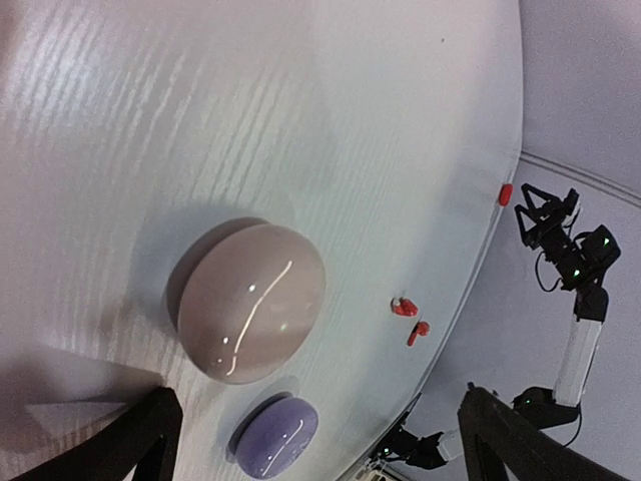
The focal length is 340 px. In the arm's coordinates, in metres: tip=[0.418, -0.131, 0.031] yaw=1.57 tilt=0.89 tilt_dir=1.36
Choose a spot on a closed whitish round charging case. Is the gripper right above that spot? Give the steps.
Closed whitish round charging case: pixel (250, 301)
Going straight down, the gripper lands at: (232, 344)
Error right in the picture: about -0.002 m
Error up in the picture: about 0.037 m
Picture right, in the arm's axes = (cos(yaw), sin(yaw)) = (cos(1.57), sin(1.57)) = (0.001, 1.000)
Picture up, in the arm's axes = (-sin(yaw), cos(yaw)) = (-1.000, 0.001)
Move = error right * picture right + error up * picture up = -0.002 * (0.001, 1.000) + 0.037 * (-1.000, 0.001) = (-0.037, -0.002) m
Target = tip + move = (0.418, -0.131) + (-0.037, -0.002) = (0.381, -0.133) m
Length of the move = sqrt((-0.037)^2 + (-0.002)^2) = 0.037 m
Lined up (within 0.02 m)? 0.037 >= 0.02, so no
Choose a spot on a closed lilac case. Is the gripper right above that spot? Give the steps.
Closed lilac case: pixel (275, 441)
Going straight down, the gripper lands at: (232, 344)
Error right in the picture: about -0.003 m
Error up in the picture: about -0.056 m
Picture right, in the arm's axes = (cos(yaw), sin(yaw)) = (cos(1.57), sin(1.57)) = (0.001, 1.000)
Picture up, in the arm's axes = (-sin(yaw), cos(yaw)) = (-1.000, 0.001)
Move = error right * picture right + error up * picture up = -0.003 * (0.001, 1.000) + (-0.056) * (-1.000, 0.001) = (0.056, -0.003) m
Target = tip + move = (0.418, -0.131) + (0.056, -0.003) = (0.474, -0.134) m
Length of the move = sqrt(0.056^2 + (-0.003)^2) = 0.056 m
Lined up (within 0.02 m)? 0.056 >= 0.02, so no
